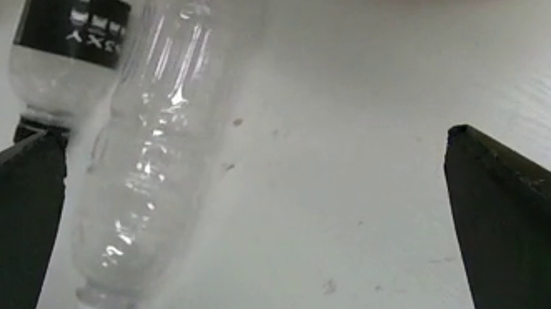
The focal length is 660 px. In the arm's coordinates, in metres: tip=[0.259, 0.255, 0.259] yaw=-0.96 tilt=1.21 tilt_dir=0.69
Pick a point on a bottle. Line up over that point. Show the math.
Bottle: pixel (158, 145)
Going straight down, the gripper lands at: (366, 224)
Gap right in the image ≈ -0.122 m
Gap up in the image ≈ 0.050 m
Image right, in the arm's axes = (cos(yaw), sin(yaw)) = (cos(-0.96), sin(-0.96)) = (0.574, -0.819)
Image up, in the arm's axes = (-sin(yaw), cos(yaw)) = (0.819, 0.574)
Move = gap right * image right + gap up * image up = -0.122 * (0.574, -0.819) + 0.050 * (0.819, 0.574) = (-0.029, 0.129) m
Goal = tip + move = (0.259, 0.255) + (-0.029, 0.129) = (0.230, 0.384) m
Distance to move = sqrt((-0.029)^2 + 0.129^2) = 0.132 m
Already lined up (within 0.02 m)? 0.132 >= 0.02, so no
